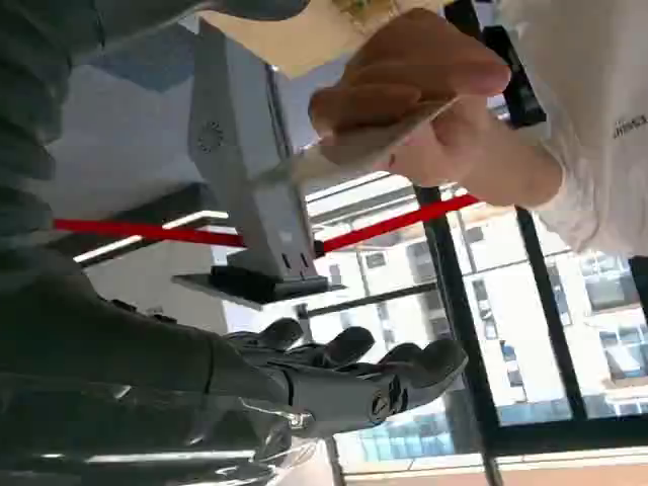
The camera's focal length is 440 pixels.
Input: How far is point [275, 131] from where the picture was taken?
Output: Around 133.0 centimetres.
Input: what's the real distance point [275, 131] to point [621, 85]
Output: Around 92.8 centimetres.
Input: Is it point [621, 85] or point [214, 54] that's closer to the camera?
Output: Point [621, 85].
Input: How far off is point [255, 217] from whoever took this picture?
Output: Around 109.0 centimetres.
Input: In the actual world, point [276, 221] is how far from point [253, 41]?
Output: Around 63.3 centimetres.
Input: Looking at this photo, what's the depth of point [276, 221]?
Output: Around 114.0 centimetres.
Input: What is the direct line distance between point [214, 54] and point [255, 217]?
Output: Around 45.8 centimetres.
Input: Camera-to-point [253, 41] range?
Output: Around 53.7 centimetres.
